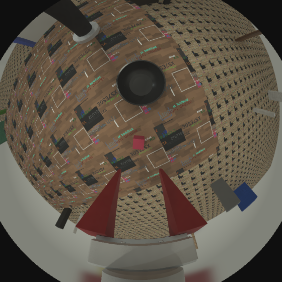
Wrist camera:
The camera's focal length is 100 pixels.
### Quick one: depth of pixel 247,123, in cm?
107.5 cm

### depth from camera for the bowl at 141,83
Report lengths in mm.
224 mm

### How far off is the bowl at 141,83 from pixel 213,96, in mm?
1275 mm

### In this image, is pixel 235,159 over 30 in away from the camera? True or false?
true

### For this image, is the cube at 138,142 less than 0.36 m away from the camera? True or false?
true

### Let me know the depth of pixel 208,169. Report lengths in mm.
1390 mm

